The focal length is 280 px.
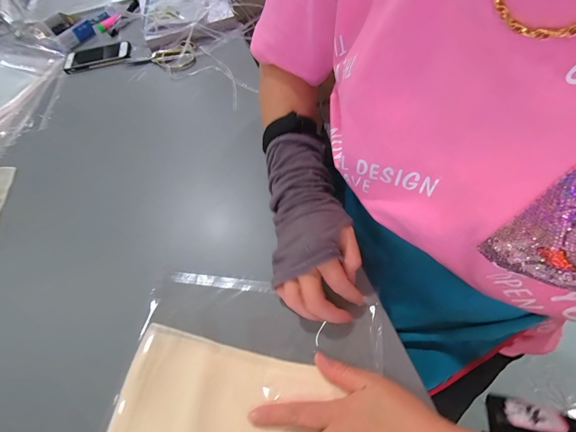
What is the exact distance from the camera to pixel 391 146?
0.233m

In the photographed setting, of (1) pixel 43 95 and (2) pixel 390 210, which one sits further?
(1) pixel 43 95

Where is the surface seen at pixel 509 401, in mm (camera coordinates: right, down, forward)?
(189, 158, 235)

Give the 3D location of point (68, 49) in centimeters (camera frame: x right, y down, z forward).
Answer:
(-48.0, -36.4, 60.2)

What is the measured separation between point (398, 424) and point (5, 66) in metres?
0.866

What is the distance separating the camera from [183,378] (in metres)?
0.278

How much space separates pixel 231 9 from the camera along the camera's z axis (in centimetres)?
62.7

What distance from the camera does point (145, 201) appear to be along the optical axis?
0.726m

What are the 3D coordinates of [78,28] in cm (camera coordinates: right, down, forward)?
(-47.6, -42.7, 62.7)

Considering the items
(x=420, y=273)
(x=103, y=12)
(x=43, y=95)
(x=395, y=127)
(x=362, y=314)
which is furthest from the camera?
(x=103, y=12)

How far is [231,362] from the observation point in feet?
0.934

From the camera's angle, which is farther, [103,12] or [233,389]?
[103,12]

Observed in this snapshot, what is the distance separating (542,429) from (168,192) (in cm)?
79.5

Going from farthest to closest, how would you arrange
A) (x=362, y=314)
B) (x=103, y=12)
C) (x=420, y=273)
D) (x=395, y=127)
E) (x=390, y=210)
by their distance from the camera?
(x=103, y=12) → (x=420, y=273) → (x=362, y=314) → (x=390, y=210) → (x=395, y=127)

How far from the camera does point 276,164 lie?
1.102ft

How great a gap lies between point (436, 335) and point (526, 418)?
14.8 centimetres

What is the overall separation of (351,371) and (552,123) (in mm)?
241

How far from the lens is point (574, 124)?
139 millimetres

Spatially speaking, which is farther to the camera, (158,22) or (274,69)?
(158,22)

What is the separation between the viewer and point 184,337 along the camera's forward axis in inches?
11.77

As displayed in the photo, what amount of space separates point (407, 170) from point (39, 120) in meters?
0.635

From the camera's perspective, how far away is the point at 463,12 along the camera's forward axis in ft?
0.514

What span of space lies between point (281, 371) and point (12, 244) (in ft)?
1.858
